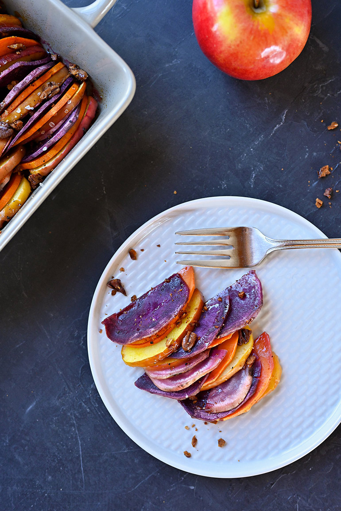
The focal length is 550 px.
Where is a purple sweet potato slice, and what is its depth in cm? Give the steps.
Pixel: (149, 312)
Endpoints: (109, 338), (193, 283)
Apparent span = sqrt((193 - 109)^2 + (338 - 283)^2) = 100 px
Actual span ≈ 7.0 cm
Distance = focal length * actual span / apparent span = 550 * 7.0 / 100 = 38.5 cm
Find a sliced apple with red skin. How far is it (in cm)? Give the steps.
Pixel: (167, 340)
Endpoints: (132, 366), (203, 305)
Apparent span = sqrt((203 - 132)^2 + (366 - 305)^2) = 94 px
Actual span ≈ 6.4 cm
Distance = focal length * actual span / apparent span = 550 * 6.4 / 94 = 37.4 cm
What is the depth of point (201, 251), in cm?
38.7
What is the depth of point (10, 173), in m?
0.367
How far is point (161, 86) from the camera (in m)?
0.407
